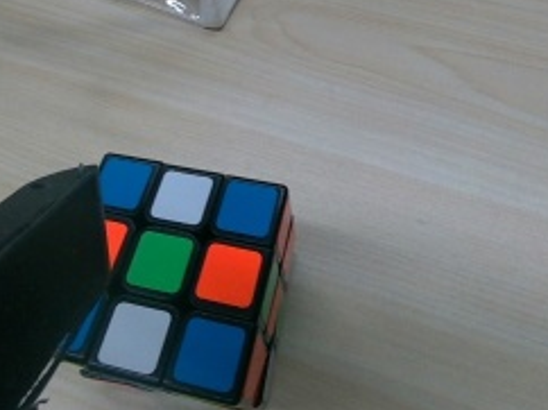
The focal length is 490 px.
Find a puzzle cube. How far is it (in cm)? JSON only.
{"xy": [173, 334], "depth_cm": 11.7}
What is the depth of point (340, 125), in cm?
21.4
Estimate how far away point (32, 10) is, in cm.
25.6
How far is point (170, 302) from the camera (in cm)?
12.1
